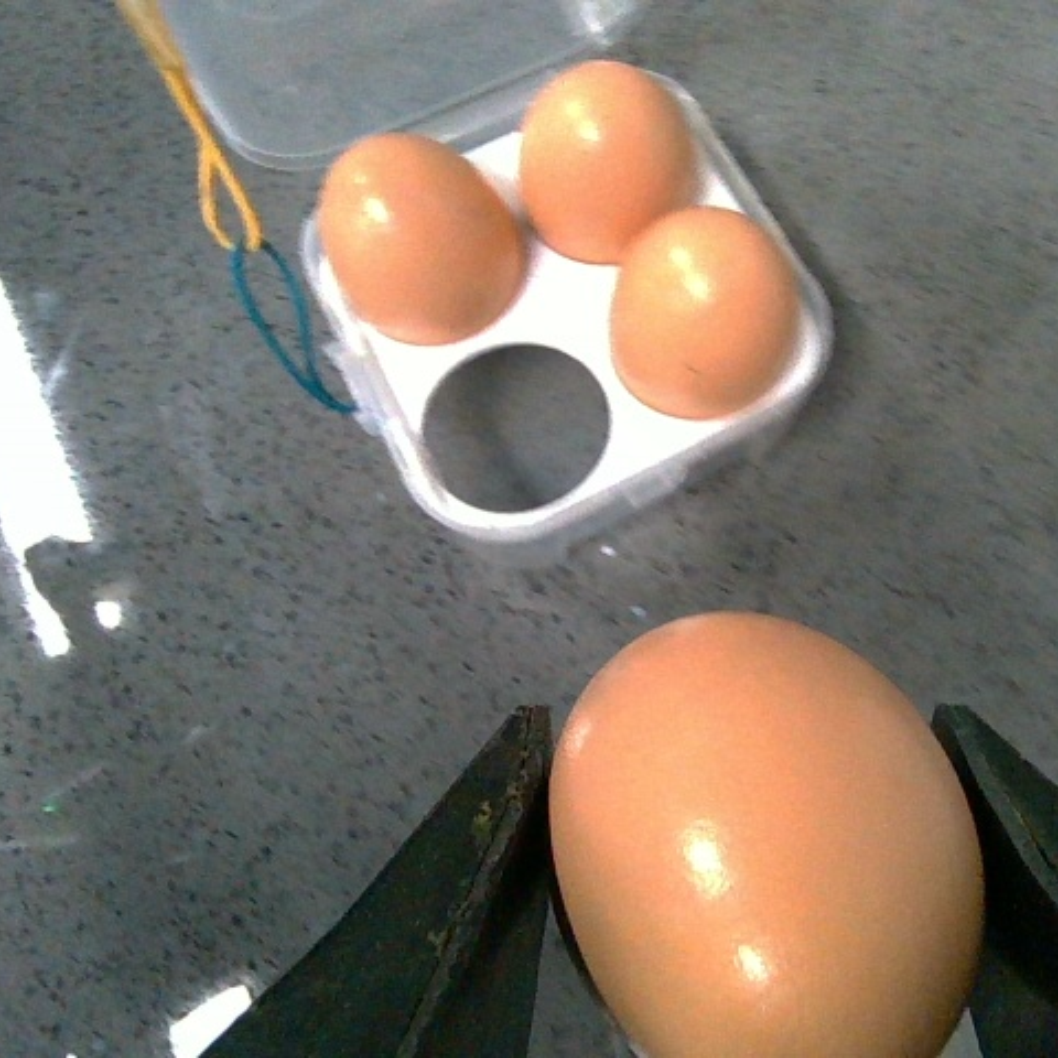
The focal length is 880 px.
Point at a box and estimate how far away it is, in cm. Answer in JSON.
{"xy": [673, 455], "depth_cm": 18.8}
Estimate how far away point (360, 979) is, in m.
0.06
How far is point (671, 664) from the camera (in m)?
0.09
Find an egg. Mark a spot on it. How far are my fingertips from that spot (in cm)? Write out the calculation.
Where the fingertips would meet: at (720, 737), depth ~ 10.0 cm
Egg: at (768, 847), depth ~ 7.2 cm
Ahead = object depth - fingertip depth = 7.2 - 10.0 = -2.8 cm
Right of the fingertips ~ 0.2 cm
Down from the fingertips ~ 0.3 cm
Distance = sqrt(ahead**2 + right**2 + down**2) = sqrt((-2.8)**2 + 0.2**2 + 0.3**2) = 2.8 cm
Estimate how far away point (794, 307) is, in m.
0.18
